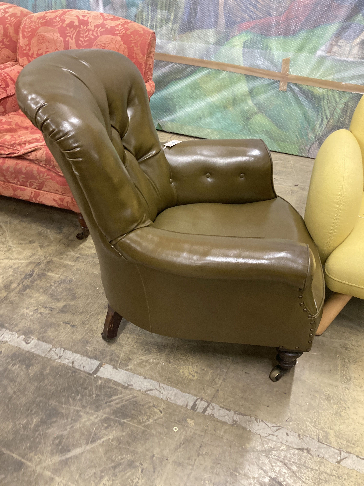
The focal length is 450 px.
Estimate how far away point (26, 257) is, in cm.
191.3
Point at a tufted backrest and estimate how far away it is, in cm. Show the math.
Pixel: (99, 135)
Edge pixels: (57, 52), (145, 224)
Span in pixels = sqrt((145 - 57)^2 + (224 - 52)^2) = 193 px
True span: about 49.9 cm
Distance from the camera = focal length * true span / span in pixels = 450 * 49.9 / 193 = 116.3 cm
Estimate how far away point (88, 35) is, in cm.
216.3
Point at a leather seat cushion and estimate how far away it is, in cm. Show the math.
Pixel: (242, 225)
Edge pixels: (164, 210), (312, 241)
Span in pixels = sqrt((312 - 164)^2 + (241 - 210)^2) = 151 px
True span: about 50.8 cm
Distance from the camera = focal length * true span / span in pixels = 450 * 50.8 / 151 = 151.4 cm
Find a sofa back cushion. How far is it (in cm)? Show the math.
Pixel: (86, 37)
Edge pixels: (21, 30), (155, 43)
Span in pixels = sqrt((155 - 21)^2 + (43 - 30)^2) = 135 px
True span: about 64.7 cm
Distance from the camera = focal length * true span / span in pixels = 450 * 64.7 / 135 = 215.7 cm
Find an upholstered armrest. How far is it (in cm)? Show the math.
Pixel: (219, 256)
Edge pixels: (114, 245), (314, 267)
Span in pixels = sqrt((314 - 114)^2 + (267 - 245)^2) = 201 px
True span: about 50.8 cm
Distance from the camera = focal length * true span / span in pixels = 450 * 50.8 / 201 = 113.7 cm
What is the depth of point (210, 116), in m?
2.86
